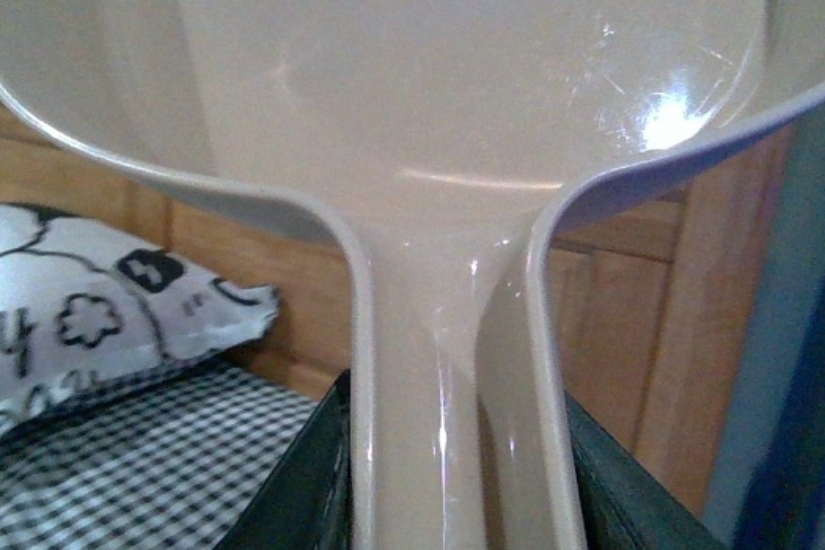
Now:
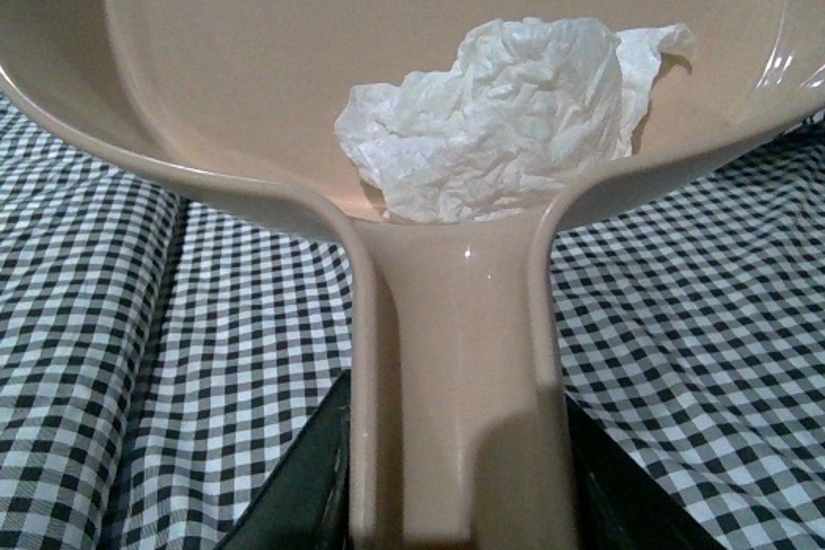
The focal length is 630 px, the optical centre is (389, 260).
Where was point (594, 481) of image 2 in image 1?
on the gripper
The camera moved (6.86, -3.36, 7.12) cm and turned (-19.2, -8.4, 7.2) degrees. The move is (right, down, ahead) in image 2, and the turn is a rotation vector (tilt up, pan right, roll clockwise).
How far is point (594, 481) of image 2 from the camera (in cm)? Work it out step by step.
In image 1: it moves with the camera, so can't triangulate
Estimated depth ≈ 7.9 cm
